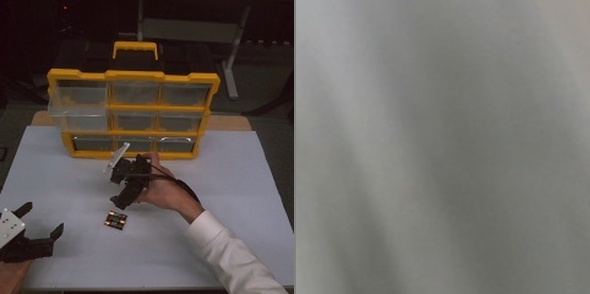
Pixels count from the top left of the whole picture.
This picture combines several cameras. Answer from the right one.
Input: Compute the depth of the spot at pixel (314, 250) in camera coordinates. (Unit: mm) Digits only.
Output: 195
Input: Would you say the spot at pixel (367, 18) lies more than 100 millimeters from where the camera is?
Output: Yes
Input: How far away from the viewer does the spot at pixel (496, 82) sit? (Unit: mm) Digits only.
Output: 230
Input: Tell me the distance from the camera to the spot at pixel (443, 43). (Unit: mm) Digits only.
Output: 225
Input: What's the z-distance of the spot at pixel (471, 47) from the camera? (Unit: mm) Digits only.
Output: 229
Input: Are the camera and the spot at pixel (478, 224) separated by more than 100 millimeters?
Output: Yes
